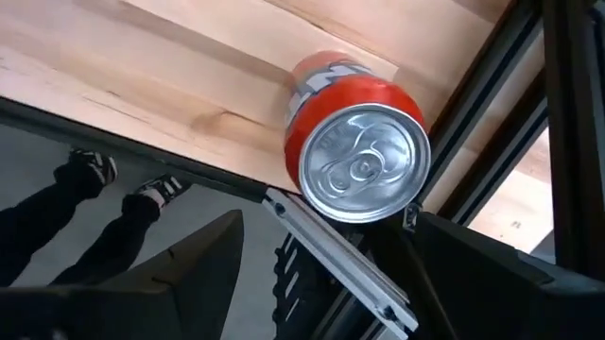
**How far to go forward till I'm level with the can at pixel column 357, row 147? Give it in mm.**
19 mm.

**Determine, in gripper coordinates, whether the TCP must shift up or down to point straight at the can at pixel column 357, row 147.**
Up.

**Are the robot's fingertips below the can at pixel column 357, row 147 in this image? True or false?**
True.

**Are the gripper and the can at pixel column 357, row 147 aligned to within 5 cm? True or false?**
True.

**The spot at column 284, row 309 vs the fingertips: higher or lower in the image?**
Lower.

